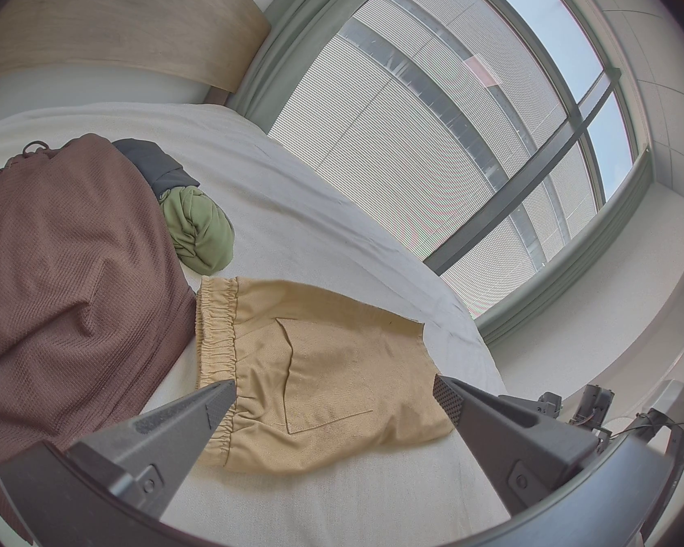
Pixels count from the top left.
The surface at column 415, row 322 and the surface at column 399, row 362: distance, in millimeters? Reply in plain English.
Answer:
The surface at column 415, row 322 and the surface at column 399, row 362 are 136 mm apart.
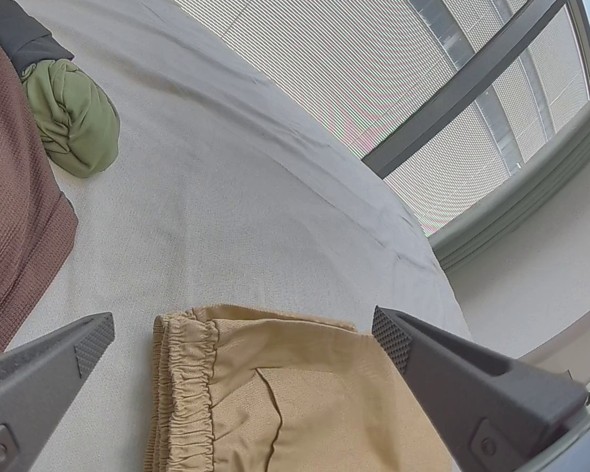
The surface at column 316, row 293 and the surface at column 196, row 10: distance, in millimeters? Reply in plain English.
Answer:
The surface at column 316, row 293 and the surface at column 196, row 10 are 1149 mm apart.
